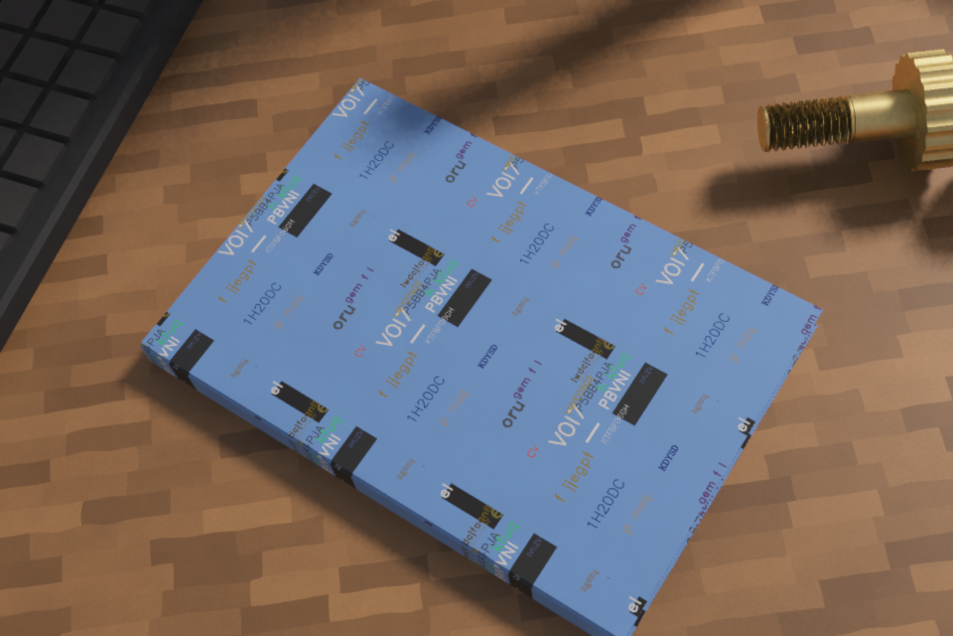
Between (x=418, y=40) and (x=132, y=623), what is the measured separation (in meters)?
0.228

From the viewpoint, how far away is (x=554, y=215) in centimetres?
43.3

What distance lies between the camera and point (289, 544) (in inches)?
15.77

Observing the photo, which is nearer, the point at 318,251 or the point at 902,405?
the point at 902,405

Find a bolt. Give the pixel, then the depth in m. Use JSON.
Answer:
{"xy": [877, 115], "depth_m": 0.424}

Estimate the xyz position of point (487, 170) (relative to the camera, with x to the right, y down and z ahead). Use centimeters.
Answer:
(0.4, -4.9, 44.3)

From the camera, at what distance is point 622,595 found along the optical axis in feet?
1.226

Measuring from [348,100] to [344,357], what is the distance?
0.325 ft

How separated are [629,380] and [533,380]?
0.029m

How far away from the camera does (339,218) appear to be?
0.439 metres

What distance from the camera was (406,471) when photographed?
396mm

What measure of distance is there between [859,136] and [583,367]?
0.390ft

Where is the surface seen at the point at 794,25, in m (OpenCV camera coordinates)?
(0.114, -0.105, 0.475)

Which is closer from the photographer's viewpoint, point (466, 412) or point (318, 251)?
point (466, 412)

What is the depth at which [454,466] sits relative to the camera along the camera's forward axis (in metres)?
0.395

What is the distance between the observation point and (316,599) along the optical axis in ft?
1.286

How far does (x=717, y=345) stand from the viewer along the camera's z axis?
1.335 ft

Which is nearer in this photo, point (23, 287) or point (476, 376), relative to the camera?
point (476, 376)
